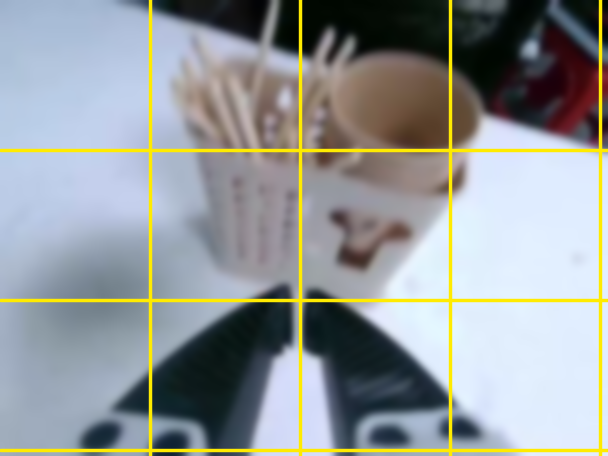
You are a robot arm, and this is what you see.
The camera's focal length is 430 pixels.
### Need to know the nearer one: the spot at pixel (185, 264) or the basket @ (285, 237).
the basket @ (285, 237)

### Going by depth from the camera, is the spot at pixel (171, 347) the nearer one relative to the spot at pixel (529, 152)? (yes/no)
yes

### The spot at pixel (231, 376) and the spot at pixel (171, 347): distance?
238 mm

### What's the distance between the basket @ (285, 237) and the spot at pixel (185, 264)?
111 mm

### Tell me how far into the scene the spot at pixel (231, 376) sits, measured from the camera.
94 mm

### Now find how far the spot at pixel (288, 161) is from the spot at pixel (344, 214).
49 mm

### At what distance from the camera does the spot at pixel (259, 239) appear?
289 mm

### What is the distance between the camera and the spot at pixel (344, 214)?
245 mm

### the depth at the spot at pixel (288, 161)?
217 mm

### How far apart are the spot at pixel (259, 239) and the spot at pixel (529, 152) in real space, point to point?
338 mm

